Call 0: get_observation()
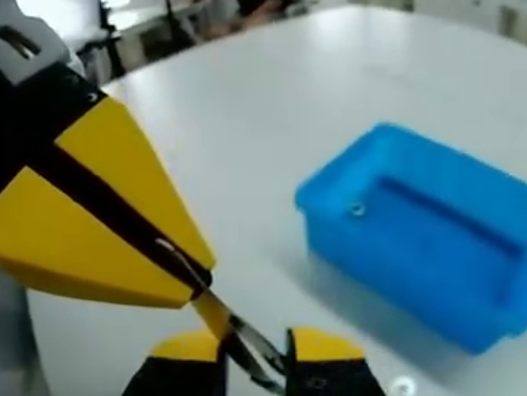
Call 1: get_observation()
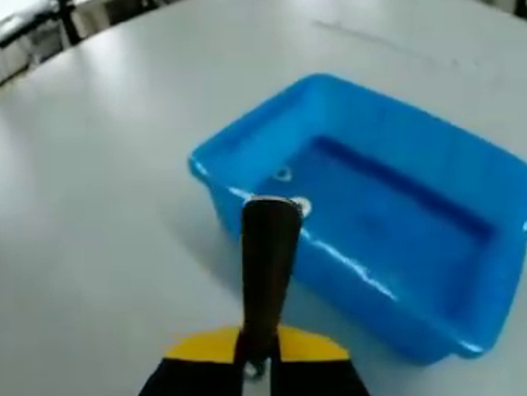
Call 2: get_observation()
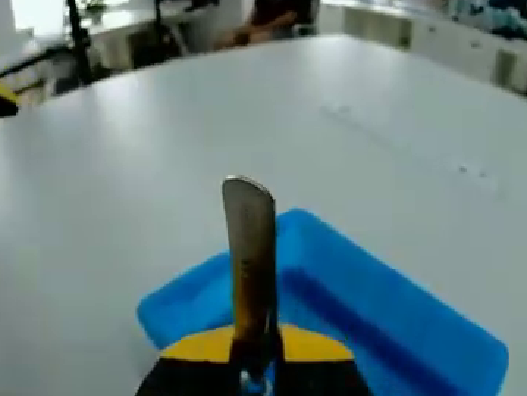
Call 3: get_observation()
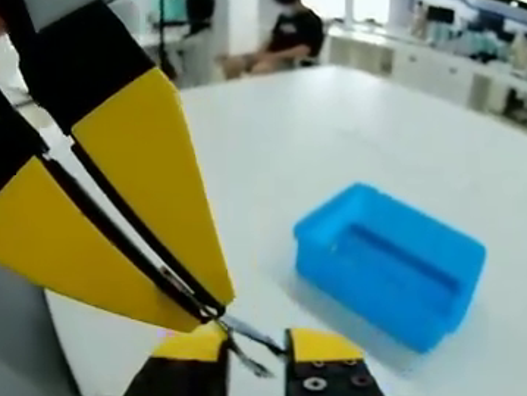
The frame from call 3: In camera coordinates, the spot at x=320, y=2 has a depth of 4.34m.
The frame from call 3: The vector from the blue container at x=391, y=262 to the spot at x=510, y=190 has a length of 0.36m.
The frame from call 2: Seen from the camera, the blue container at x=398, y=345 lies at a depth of 0.17m.
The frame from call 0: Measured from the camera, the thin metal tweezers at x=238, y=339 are 0.08m away.
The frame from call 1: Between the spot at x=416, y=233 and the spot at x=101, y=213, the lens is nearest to the spot at x=416, y=233.
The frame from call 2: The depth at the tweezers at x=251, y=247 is 0.08m.
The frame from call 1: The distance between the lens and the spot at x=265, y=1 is 0.57m.
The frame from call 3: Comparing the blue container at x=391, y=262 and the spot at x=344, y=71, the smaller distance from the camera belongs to the blue container at x=391, y=262.
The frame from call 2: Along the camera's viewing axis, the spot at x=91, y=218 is 0.28m out.
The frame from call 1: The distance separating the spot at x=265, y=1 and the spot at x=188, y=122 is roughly 0.46m.
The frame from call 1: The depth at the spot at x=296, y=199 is 0.21m.
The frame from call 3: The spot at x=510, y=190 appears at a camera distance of 0.45m.
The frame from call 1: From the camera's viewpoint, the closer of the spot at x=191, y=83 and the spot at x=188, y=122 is the spot at x=188, y=122.
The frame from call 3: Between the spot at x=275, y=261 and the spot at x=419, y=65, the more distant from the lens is the spot at x=419, y=65.
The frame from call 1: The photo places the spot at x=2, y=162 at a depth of 0.28m.
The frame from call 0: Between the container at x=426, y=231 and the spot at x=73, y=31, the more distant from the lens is the spot at x=73, y=31.
